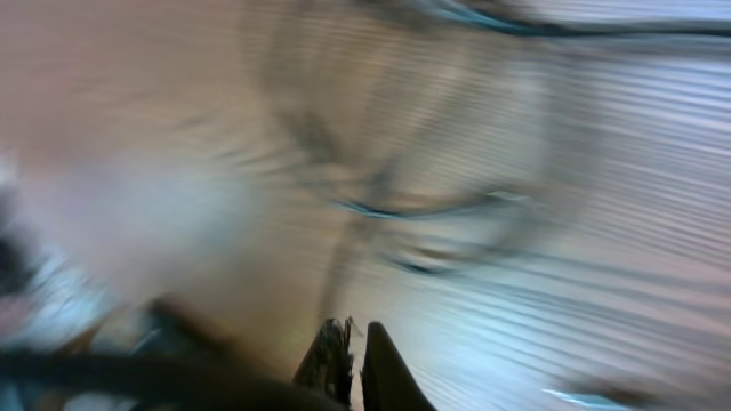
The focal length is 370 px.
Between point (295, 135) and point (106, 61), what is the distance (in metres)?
0.246

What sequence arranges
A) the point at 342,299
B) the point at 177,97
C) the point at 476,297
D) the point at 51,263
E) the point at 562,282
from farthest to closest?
the point at 51,263 → the point at 177,97 → the point at 342,299 → the point at 476,297 → the point at 562,282

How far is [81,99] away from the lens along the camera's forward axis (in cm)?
40.0

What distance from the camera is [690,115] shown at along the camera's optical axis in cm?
14.9

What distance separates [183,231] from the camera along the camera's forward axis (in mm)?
352

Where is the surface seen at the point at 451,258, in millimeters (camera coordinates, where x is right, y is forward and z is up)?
(52, 216, -32)

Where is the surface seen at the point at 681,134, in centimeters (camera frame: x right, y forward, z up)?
(13.2, 15.2, 2.9)

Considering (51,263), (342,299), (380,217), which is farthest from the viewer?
(51,263)

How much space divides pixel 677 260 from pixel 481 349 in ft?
0.356

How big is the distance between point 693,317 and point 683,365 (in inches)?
0.97

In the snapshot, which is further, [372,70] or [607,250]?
[372,70]

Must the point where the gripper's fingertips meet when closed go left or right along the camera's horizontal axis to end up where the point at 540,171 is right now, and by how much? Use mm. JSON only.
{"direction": "right", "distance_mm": 88}

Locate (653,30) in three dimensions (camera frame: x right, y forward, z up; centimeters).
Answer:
(11.9, 14.9, 7.1)

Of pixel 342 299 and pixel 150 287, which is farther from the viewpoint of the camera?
pixel 150 287

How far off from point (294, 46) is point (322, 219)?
117 millimetres

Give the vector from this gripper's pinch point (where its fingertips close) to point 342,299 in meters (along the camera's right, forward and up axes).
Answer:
(-0.014, 0.172, -0.034)

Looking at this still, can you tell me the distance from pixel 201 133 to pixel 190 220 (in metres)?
0.087

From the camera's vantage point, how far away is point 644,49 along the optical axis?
152 mm

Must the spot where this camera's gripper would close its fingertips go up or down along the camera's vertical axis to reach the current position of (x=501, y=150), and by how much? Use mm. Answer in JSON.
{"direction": "up", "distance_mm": 62}

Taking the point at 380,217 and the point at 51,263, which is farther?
the point at 51,263

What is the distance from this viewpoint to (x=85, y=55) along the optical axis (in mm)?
378

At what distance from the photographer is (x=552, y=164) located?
179 mm

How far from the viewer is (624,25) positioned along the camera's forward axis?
0.154 meters

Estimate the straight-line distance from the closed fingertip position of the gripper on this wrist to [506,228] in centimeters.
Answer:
13.0

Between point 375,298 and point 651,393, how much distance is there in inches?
6.03

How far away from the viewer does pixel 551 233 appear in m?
0.186

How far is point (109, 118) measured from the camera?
378mm
